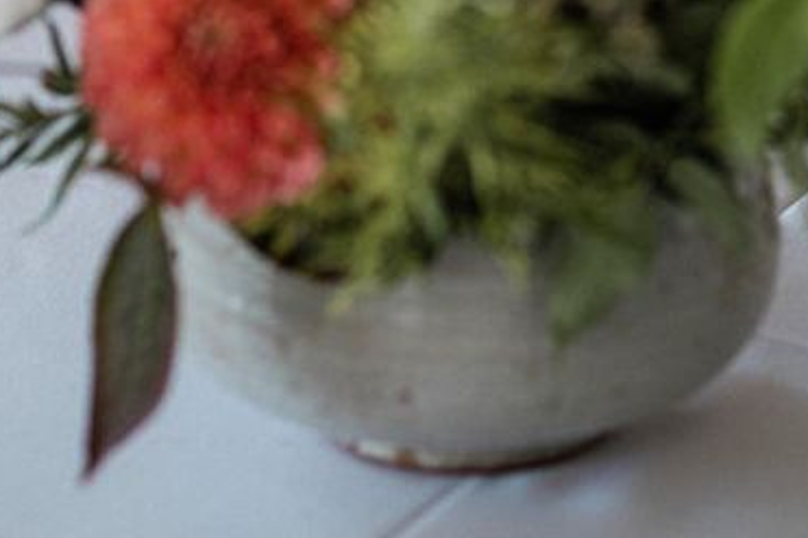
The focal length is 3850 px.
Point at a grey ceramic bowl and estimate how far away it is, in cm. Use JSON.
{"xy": [467, 345], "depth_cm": 89.4}
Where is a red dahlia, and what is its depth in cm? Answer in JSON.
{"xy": [223, 33], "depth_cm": 83.1}
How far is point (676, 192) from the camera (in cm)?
87.6
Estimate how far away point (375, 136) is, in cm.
83.6
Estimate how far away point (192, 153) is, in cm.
83.7
